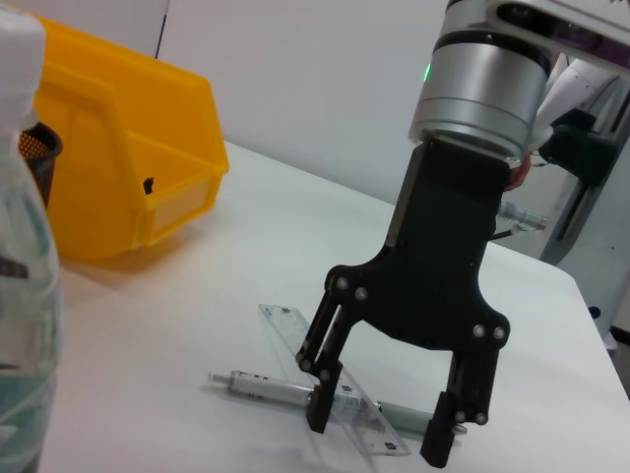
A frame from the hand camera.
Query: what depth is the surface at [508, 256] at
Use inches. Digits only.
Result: 28.9
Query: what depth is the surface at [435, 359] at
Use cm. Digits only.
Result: 43.8
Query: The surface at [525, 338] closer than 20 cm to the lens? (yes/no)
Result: no
